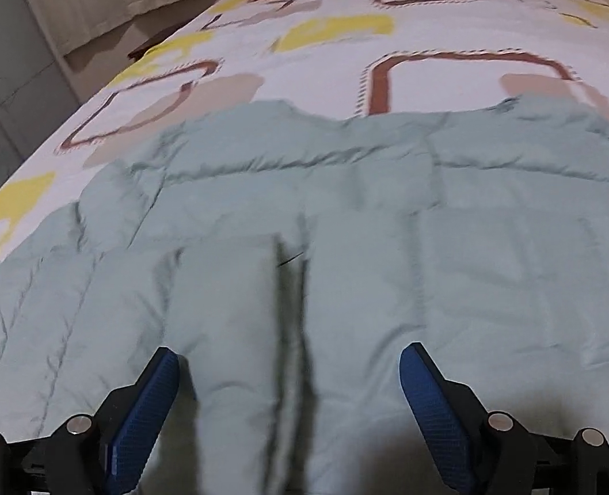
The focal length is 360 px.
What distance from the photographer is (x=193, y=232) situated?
0.624ft

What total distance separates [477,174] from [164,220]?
0.184 m

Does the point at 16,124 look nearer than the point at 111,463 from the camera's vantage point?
No

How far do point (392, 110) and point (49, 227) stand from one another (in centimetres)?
29.6

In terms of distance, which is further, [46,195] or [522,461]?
[46,195]

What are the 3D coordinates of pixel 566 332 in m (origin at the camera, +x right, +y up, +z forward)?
(0.110, -0.034, 0.115)

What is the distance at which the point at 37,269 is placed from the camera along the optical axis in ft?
0.646

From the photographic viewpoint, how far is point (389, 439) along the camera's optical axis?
105 millimetres

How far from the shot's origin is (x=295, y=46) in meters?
0.454

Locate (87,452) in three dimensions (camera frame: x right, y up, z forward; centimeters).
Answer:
(-4.8, -4.5, 5.8)

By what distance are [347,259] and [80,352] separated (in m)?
0.134

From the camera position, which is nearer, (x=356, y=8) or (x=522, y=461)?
(x=522, y=461)

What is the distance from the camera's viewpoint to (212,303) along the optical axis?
0.430ft

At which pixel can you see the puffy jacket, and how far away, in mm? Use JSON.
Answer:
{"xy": [401, 267], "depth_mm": 152}

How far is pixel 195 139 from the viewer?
243mm

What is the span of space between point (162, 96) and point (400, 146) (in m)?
0.378

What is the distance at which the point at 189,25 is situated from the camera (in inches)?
34.27

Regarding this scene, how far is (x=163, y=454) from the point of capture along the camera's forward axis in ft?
0.309
